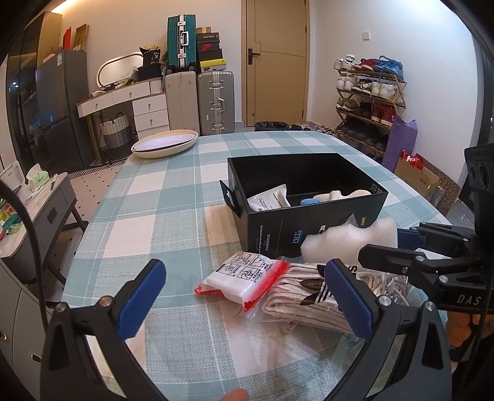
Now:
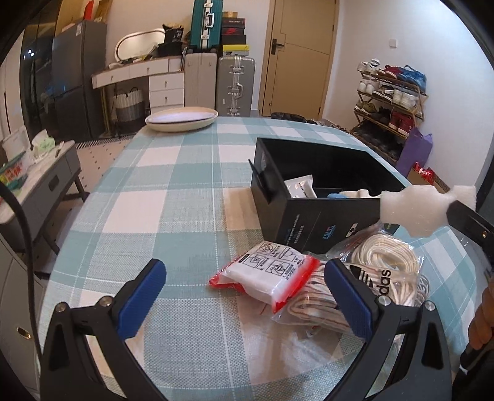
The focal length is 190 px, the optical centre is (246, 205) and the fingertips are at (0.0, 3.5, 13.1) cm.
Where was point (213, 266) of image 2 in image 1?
[199, 278]
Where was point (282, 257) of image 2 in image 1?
[252, 264]
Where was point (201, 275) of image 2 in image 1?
[189, 286]
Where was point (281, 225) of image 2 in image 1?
[248, 236]
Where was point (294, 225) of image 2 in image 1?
[260, 234]
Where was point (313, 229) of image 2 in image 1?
[281, 236]
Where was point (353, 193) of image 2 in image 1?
[326, 196]
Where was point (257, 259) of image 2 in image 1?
[231, 267]
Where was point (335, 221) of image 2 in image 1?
[302, 226]
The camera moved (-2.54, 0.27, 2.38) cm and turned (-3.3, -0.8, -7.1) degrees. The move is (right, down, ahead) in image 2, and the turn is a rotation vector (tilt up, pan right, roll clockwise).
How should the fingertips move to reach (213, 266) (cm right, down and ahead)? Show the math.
In image 1: (199, 278)
Lens distortion: too large to triangulate
Depth ≈ 16.3 cm
Right of the camera ≈ -2.9 cm
Down from the camera ≈ 5.6 cm
From the fingertips = (right, down, depth) − fingertips = (-2.9, 5.6, 16.3) − (0.0, 3.5, 13.1) = (-2.9, 2.1, 3.2) cm
Between the fingers? no
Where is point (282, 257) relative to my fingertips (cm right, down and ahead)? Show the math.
In image 1: (252, 264)
Lens distortion: small
With the camera's turn undone = (252, 264) rotated by (3.3, 0.8, 7.1) degrees = (248, 253)
Shift in x = 248 − 282 = -34 px
Pixels from centre = 248 − 246 = 2 px
Depth = (focal length × move right − pixels from centre × move ahead) ÷ shift = (190 × (-2.54) − 2 × 2.38) ÷ (-34) = (-482.6 − 4.76) ÷ (-34) = -487.36 ÷ (-34) = 14.3 cm
Right of the camera ≈ 2.9 cm
Down from the camera ≈ 4.1 cm
From the fingertips = (right, down, depth) − fingertips = (2.9, 4.1, 14.3) − (0.0, 3.5, 13.1) = (2.9, 0.6, 1.2) cm
Between the fingers? maybe
